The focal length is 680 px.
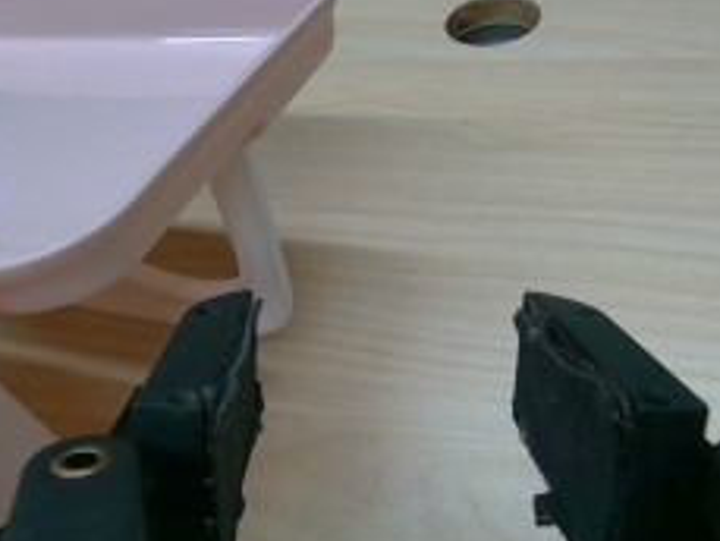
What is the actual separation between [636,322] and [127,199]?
0.169 m

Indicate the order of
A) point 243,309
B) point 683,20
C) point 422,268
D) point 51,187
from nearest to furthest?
1. point 243,309
2. point 51,187
3. point 422,268
4. point 683,20

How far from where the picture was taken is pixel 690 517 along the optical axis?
72 millimetres

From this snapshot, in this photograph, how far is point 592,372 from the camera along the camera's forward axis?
0.081 m

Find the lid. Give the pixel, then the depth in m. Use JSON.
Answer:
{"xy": [26, 127], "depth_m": 0.235}

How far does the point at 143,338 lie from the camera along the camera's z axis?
0.266 meters

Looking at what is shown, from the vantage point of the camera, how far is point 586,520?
0.079 meters

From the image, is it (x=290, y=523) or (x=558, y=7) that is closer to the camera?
(x=290, y=523)

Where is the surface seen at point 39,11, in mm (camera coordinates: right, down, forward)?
(-128, -103, 270)

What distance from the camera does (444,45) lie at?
361 mm

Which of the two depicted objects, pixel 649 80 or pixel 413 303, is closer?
pixel 413 303

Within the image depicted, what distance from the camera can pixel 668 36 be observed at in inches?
13.03

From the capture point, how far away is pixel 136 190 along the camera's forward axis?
16.2 cm

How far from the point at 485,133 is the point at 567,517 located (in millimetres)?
245

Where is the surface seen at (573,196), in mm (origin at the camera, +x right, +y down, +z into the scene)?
(84, -29, 276)

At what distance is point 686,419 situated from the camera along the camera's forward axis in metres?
0.071

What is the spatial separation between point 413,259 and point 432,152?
0.206 ft

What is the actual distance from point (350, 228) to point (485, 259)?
5.9 cm
